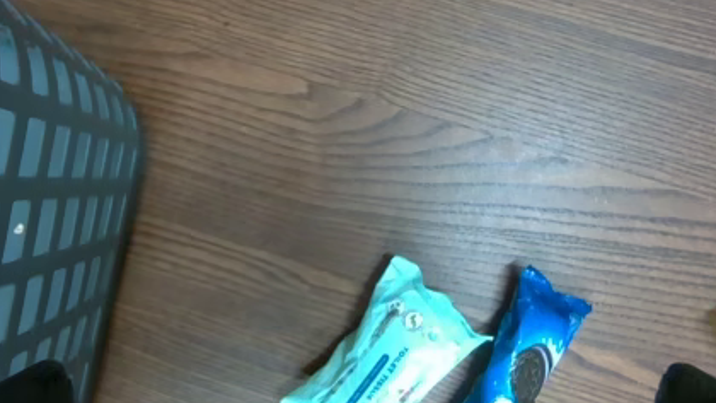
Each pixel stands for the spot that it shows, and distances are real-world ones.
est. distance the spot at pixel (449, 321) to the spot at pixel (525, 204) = 9.9 centimetres
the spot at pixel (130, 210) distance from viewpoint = 38.1 centimetres
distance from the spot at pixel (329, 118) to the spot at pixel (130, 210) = 15.2 centimetres
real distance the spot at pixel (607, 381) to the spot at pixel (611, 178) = 14.2 centimetres
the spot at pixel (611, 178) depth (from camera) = 38.4 centimetres
